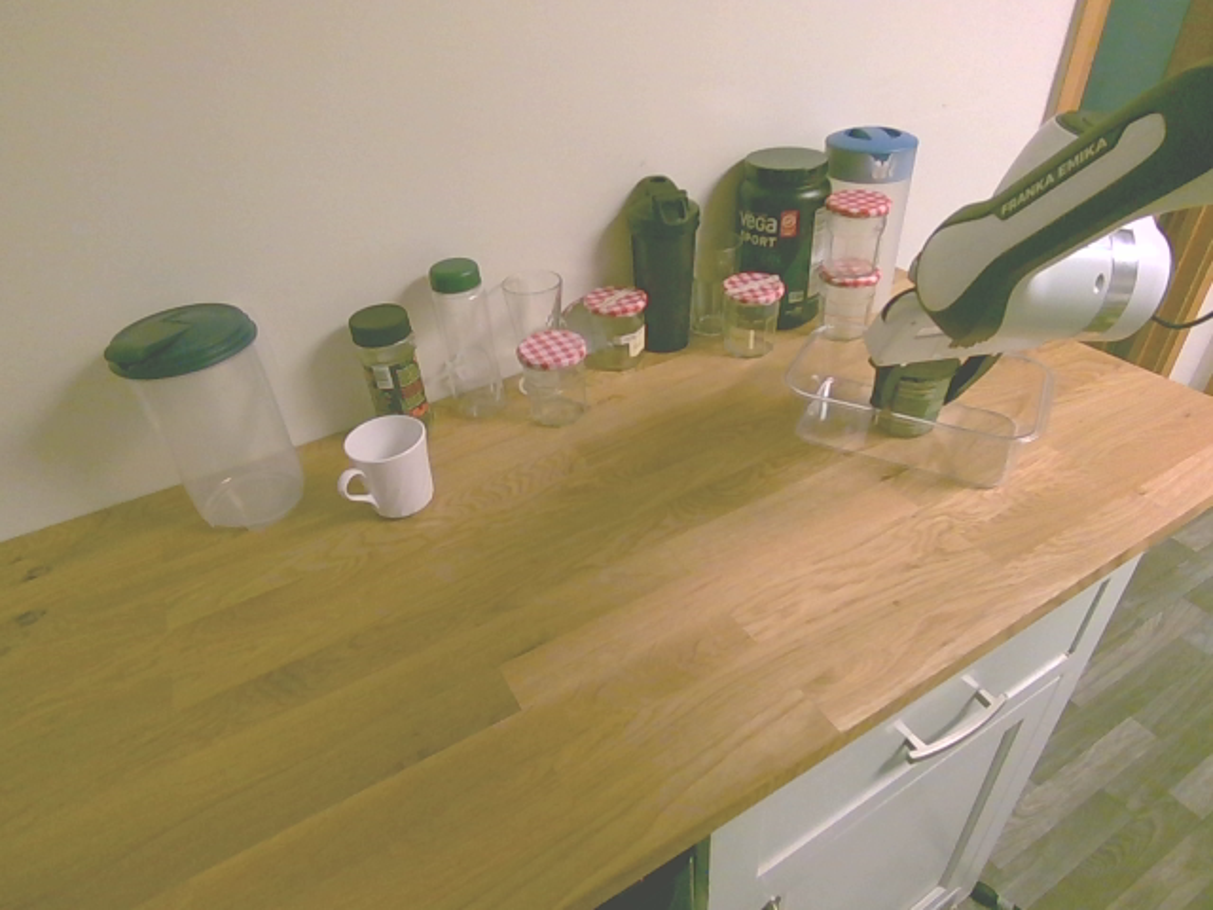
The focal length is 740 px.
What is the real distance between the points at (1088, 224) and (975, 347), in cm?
31.8
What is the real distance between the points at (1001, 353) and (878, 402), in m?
0.131
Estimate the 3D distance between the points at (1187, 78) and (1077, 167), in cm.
6.7
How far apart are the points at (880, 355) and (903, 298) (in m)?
0.064
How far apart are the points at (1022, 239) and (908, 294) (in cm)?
19.7
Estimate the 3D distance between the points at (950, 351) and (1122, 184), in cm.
33.6
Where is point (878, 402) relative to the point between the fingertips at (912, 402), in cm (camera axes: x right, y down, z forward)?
-4.7, 0.1, -2.0
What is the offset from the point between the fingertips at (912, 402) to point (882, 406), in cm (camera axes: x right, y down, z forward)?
-4.5, 0.6, -2.7
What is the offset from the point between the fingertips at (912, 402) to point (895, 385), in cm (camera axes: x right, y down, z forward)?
-4.2, -1.4, -5.7
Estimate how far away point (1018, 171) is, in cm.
59.8
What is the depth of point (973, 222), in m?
0.532
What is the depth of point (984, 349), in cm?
75.6
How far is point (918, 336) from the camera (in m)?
0.719
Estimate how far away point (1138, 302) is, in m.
0.540
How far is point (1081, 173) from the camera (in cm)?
44.6
